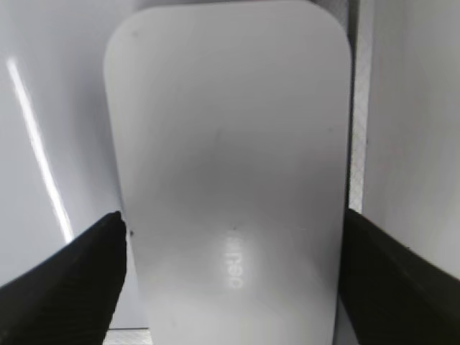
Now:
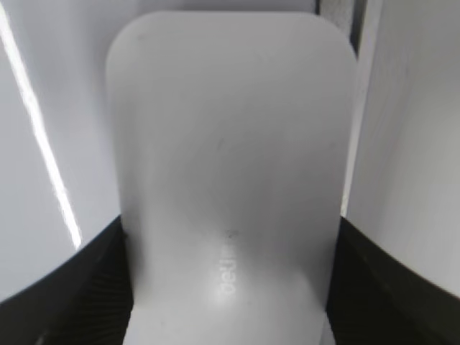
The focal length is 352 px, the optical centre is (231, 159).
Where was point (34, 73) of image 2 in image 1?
out of view
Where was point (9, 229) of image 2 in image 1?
out of view
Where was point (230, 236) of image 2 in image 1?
moved
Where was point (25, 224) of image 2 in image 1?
out of view
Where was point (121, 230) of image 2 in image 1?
on the gripper
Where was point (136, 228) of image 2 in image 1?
moved
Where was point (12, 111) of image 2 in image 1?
out of view
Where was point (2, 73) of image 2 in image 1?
out of view
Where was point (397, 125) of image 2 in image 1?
out of view
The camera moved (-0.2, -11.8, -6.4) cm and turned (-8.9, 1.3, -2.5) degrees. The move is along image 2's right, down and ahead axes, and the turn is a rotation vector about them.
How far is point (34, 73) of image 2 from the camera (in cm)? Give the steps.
Same point in image 1: out of view, so can't triangulate
Depth ≈ 11.9 cm
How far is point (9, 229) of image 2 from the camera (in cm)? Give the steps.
Same point in image 1: out of view, so can't triangulate
Depth ≈ 15.7 cm
